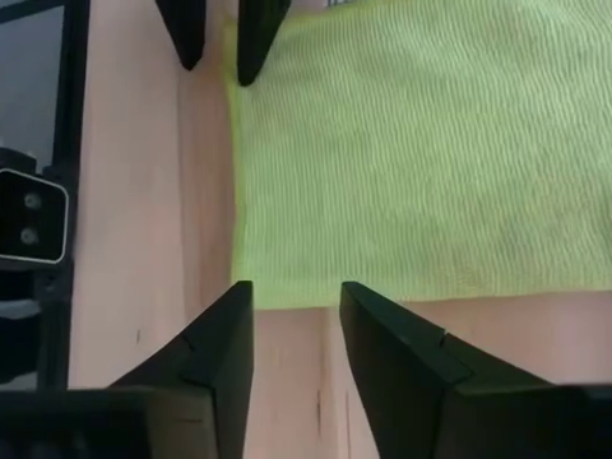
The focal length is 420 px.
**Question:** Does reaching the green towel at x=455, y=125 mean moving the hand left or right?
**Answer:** Right.

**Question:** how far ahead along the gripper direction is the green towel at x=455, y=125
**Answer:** 9.6 cm.

